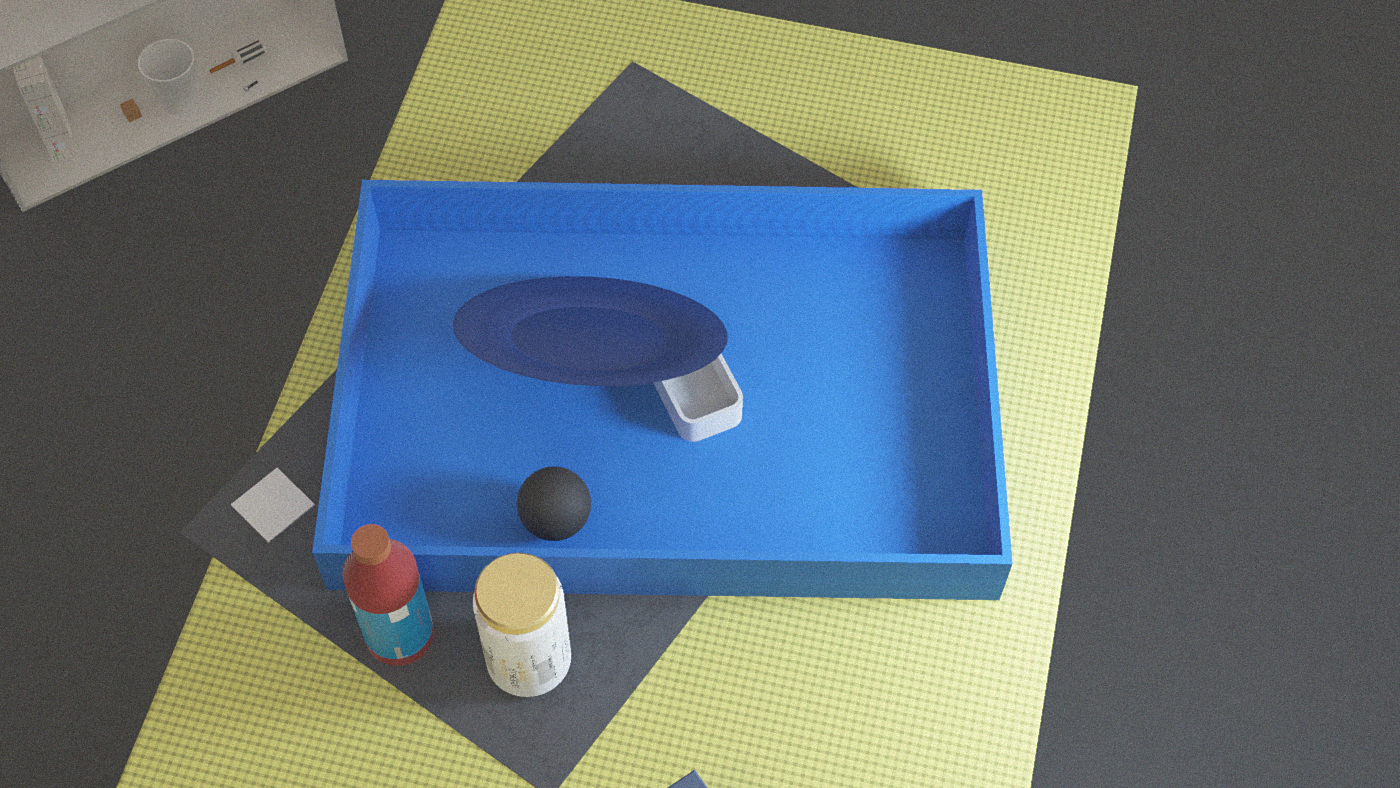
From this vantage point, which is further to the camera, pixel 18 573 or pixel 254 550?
pixel 18 573

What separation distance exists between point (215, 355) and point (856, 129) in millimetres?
1187

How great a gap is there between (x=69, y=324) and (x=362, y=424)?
3.856 ft

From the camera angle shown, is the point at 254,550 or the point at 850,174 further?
the point at 850,174

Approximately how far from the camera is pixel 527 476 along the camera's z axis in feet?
5.580

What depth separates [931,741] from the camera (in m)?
1.577

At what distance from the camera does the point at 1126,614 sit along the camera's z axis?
8.196 feet

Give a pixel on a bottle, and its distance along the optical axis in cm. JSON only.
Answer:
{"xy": [387, 597], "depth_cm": 149.5}

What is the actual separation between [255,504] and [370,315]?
224 millimetres

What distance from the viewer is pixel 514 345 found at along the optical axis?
1.676 metres

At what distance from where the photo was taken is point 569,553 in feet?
5.187

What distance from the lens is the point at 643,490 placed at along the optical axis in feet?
5.559

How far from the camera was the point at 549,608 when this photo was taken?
1478 mm

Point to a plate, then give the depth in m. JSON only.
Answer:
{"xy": [590, 331], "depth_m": 1.718}

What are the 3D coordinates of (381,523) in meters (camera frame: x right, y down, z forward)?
(-0.289, 0.118, 1.674)

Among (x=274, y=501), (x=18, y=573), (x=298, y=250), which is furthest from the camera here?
(x=298, y=250)

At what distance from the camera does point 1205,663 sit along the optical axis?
96.95 inches

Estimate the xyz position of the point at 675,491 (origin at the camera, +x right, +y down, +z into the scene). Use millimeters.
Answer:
(-23, 90, 1694)

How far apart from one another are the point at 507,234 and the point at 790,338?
30.5cm
